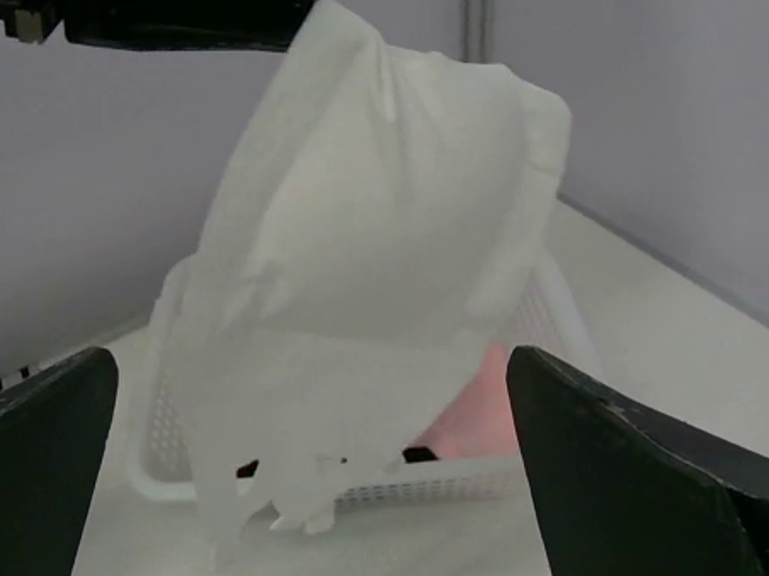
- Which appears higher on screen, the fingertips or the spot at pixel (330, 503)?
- The fingertips
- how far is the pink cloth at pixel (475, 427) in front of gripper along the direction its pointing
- Approx. 18.1 cm
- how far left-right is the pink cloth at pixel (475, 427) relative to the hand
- Right by 13.0 cm
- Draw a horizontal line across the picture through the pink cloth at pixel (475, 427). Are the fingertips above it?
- Yes
